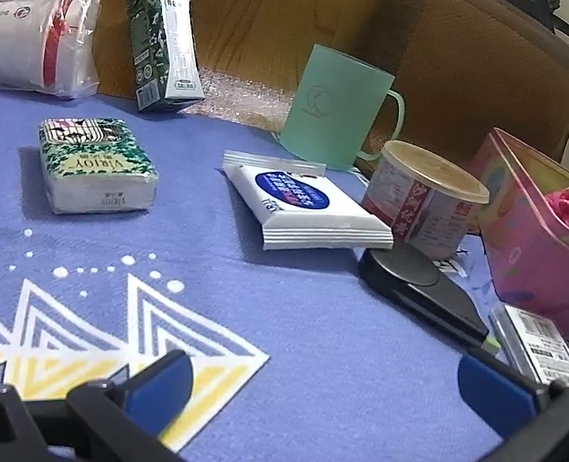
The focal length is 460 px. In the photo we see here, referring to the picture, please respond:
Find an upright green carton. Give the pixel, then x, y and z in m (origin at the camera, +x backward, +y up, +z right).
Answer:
(163, 43), at (-0.346, 0.154, -0.102)

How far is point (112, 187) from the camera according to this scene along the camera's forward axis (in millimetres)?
214

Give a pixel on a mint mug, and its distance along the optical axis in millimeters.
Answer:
(336, 110), 386 millimeters

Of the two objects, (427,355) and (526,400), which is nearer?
(526,400)

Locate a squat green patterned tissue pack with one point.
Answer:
(97,172)

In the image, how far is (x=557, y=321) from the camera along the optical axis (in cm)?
27.6

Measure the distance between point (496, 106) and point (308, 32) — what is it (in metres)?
0.252

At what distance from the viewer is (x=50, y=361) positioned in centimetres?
13.9

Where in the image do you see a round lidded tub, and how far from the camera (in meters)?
(422,199), 0.289 meters

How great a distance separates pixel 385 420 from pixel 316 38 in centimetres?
40.2

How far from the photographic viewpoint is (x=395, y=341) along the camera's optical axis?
21.4 centimetres

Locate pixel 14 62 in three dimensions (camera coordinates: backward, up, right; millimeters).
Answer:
(-289, 129, -210)

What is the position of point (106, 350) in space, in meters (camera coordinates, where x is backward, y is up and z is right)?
(-0.153, -0.042, -0.065)

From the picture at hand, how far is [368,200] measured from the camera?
0.322 m

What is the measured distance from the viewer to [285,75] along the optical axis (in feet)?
1.541

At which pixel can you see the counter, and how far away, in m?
(332, 367), 0.186 m

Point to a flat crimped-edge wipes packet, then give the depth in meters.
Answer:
(305, 209), 0.246 meters

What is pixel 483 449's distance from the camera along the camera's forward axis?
0.553 feet

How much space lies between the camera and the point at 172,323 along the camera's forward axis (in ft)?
0.578

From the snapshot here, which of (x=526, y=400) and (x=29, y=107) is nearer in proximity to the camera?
(x=526, y=400)

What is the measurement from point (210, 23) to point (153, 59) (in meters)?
0.101

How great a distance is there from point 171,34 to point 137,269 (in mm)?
242

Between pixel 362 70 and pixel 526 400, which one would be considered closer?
pixel 526 400
